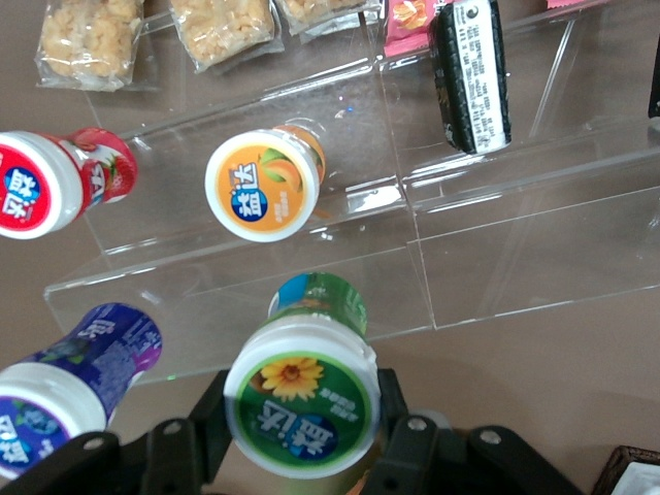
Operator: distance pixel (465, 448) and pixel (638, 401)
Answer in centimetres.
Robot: Straight line: 43.4 centimetres.
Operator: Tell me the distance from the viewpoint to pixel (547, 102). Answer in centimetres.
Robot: Looks like 32.6 centimetres.
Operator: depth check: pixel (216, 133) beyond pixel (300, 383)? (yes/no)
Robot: Yes.
